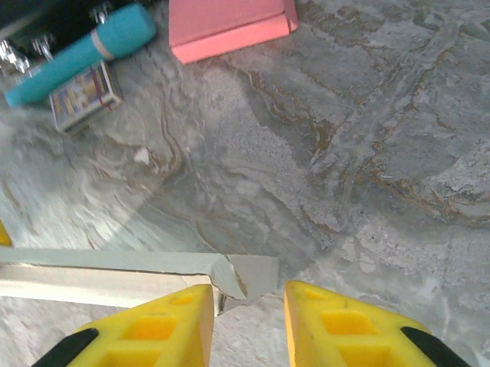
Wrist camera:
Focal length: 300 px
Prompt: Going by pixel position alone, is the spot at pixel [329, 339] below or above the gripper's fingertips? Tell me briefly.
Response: In the photo, the spot at pixel [329, 339] is below the gripper's fingertips.

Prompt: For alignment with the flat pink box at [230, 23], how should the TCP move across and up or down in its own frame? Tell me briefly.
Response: Go 1 inch left and 4 inches up.

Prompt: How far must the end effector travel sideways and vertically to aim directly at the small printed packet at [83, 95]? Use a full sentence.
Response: For the TCP to aim directly at the small printed packet at [83, 95], the required in-plane correction is 8 inches left and 1 inch up.

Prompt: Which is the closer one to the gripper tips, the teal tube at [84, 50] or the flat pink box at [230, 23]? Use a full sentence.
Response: Out of the teal tube at [84, 50] and the flat pink box at [230, 23], the TCP is closer to the flat pink box.

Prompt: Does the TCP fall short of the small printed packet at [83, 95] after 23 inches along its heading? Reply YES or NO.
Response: NO

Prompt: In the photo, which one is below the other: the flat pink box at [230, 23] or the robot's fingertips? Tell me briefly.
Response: In the photo, the robot's fingertips are below the flat pink box at [230, 23].

